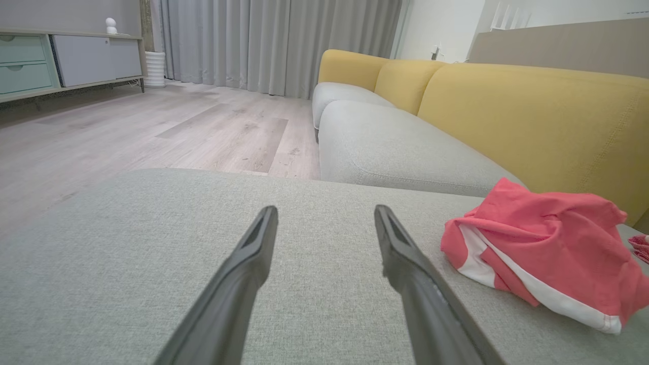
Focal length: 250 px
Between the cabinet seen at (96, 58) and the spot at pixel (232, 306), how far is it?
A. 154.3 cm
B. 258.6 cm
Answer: B.
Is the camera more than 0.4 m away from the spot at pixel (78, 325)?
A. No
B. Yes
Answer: A.
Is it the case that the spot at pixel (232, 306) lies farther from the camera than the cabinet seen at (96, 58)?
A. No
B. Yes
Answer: A.
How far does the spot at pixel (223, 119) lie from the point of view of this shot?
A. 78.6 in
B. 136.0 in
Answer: A.
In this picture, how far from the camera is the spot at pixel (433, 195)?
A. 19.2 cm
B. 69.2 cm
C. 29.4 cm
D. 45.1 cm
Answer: D.
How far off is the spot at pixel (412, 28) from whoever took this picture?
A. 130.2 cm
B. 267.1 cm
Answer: B.
